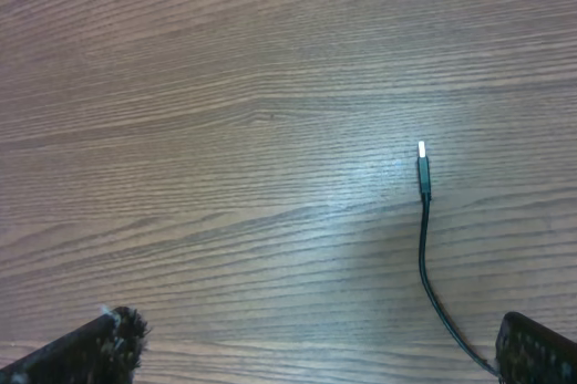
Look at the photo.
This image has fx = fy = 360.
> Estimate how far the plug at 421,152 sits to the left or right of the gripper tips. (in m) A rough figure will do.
Should be 0.08 m right.
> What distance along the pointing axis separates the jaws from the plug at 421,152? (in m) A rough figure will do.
Still 0.21 m.
